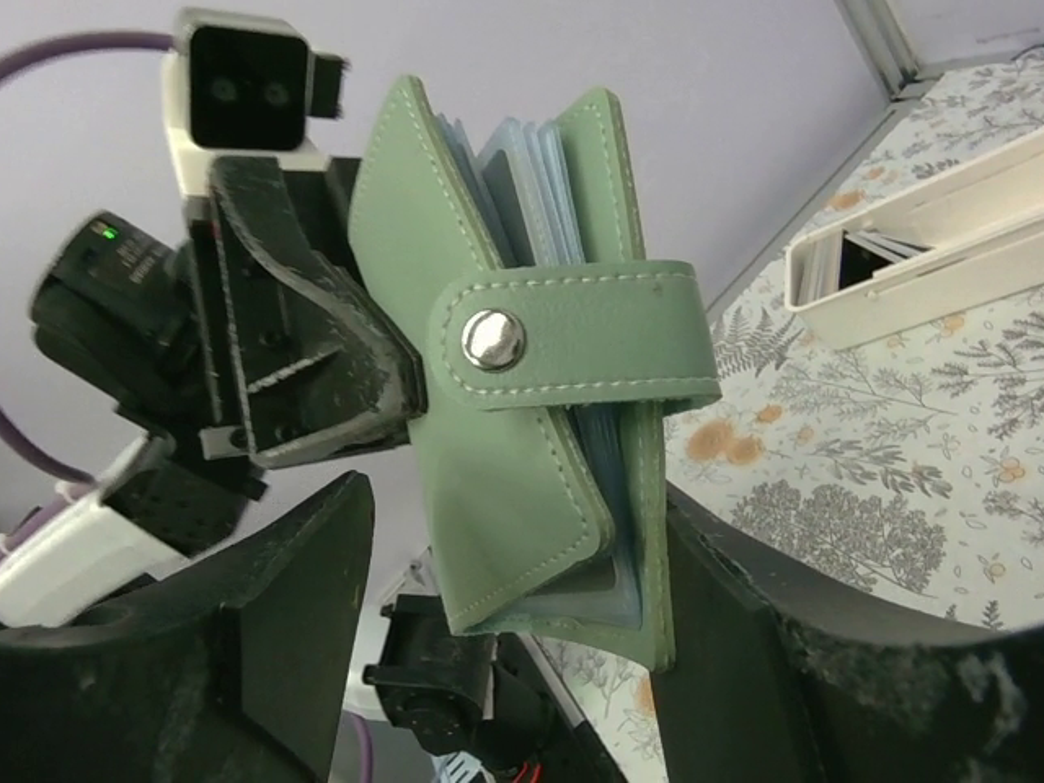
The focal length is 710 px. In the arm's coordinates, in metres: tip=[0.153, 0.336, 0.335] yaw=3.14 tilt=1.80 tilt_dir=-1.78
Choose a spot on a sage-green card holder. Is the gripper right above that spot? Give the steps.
Sage-green card holder: at (539, 338)
Spot straight below the gripper: (497, 486)
Offset right in the picture: about 0.035 m
Offset up in the picture: about -0.020 m (as if seen from straight overhead; perspective puts the point's pixel above the landing spot)
Picture right, in the arm's axes = (cos(yaw), sin(yaw)) = (cos(3.14), sin(3.14)) = (-1.000, 0.002)
Picture up, in the arm's axes = (-sin(yaw), cos(yaw)) = (-0.002, -1.000)
Move = offset right * picture right + offset up * picture up = 0.035 * (-1.000, 0.002) + (-0.020) * (-0.002, -1.000) = (-0.035, 0.020) m
Target = tip + move = (0.153, 0.336) + (-0.035, 0.020) = (0.118, 0.356) m
Length of the move = sqrt((-0.035)^2 + 0.020^2) = 0.040 m
Lined up (within 0.02 m)? 0.040 >= 0.02, so no
